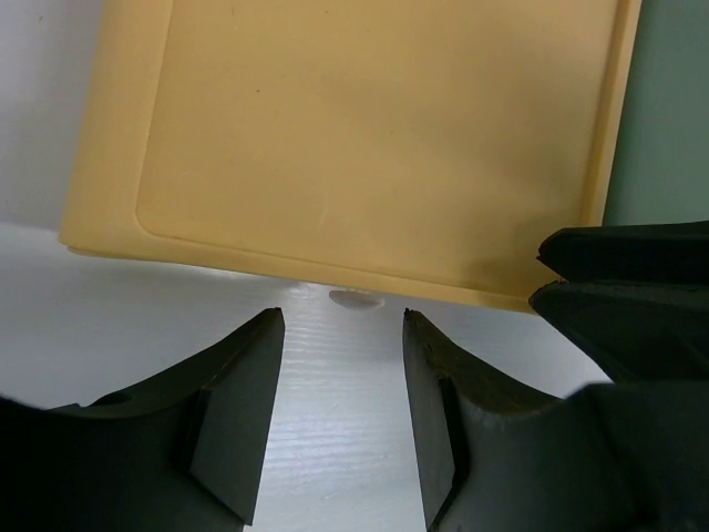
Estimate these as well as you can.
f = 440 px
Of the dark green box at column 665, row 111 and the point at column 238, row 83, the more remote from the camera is the dark green box at column 665, row 111.
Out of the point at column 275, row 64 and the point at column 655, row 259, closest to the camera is the point at column 275, row 64.
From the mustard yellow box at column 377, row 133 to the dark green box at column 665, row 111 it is 6.3in.
